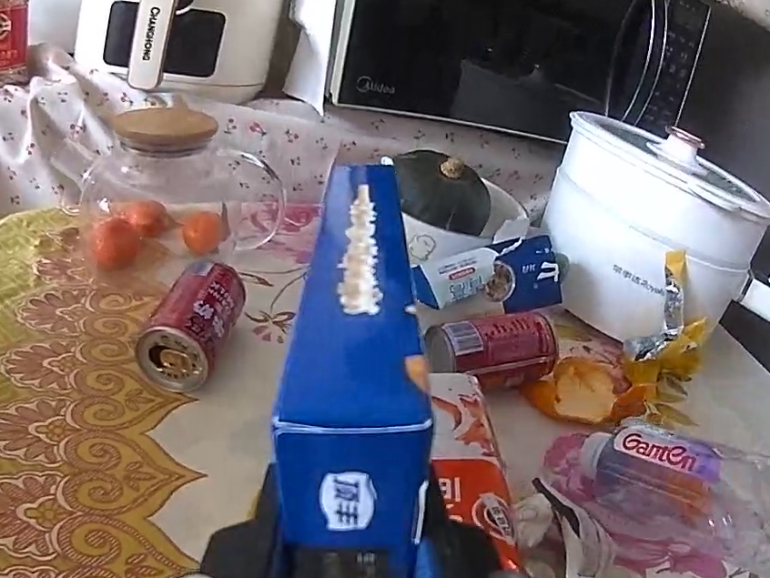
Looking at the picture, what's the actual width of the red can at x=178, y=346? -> Width-wise, the red can at x=178, y=346 comes in at 0.044 metres.
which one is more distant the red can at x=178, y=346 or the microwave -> Given the red can at x=178, y=346 and the microwave, the farther one from the lens is the microwave.
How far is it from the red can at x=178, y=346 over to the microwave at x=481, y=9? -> Taking depth into account, the red can at x=178, y=346 and the microwave at x=481, y=9 are 0.438 metres apart.
